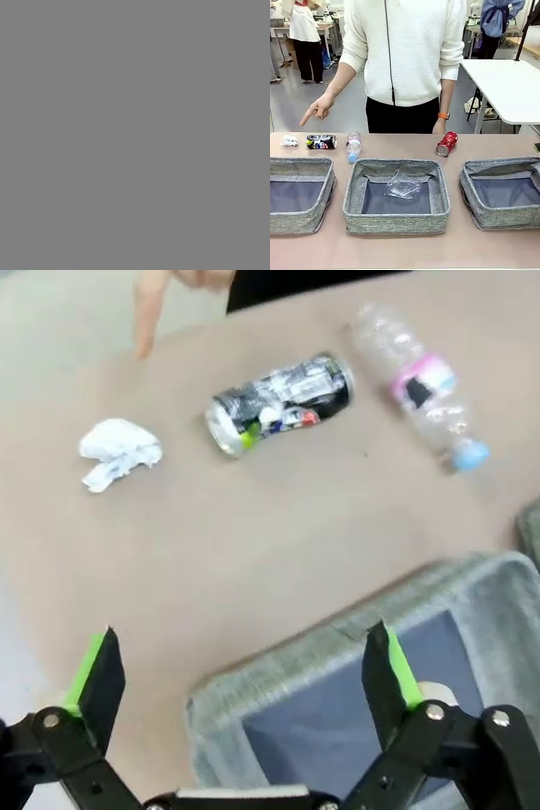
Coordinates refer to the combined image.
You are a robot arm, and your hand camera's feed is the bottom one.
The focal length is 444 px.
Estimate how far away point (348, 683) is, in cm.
32.9
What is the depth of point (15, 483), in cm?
34.7
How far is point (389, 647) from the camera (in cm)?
11.9
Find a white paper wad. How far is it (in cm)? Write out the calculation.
Pixel: (117, 451)
Edges: (100, 422), (127, 474)
Size in the image = √((127 - 100)² + (474 - 422)²) = 59 px
Physical size ≈ 4.7 cm
Depth = focal length × physical size / size in the image = 444 × 4.7 / 59 = 35.4 cm
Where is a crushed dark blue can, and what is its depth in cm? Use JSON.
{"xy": [280, 406], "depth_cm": 33.5}
